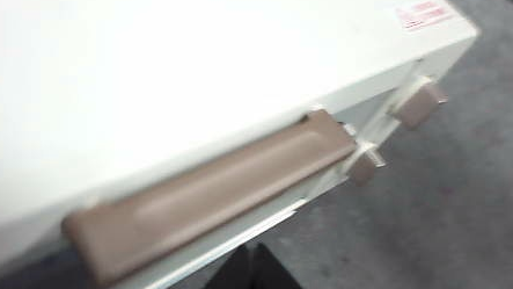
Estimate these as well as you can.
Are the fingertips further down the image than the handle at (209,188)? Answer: yes
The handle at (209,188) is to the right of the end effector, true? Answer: no
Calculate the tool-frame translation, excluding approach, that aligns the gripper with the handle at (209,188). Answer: left by 1.8 cm, down by 2.3 cm
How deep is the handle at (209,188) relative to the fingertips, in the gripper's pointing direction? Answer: approximately 8.2 cm
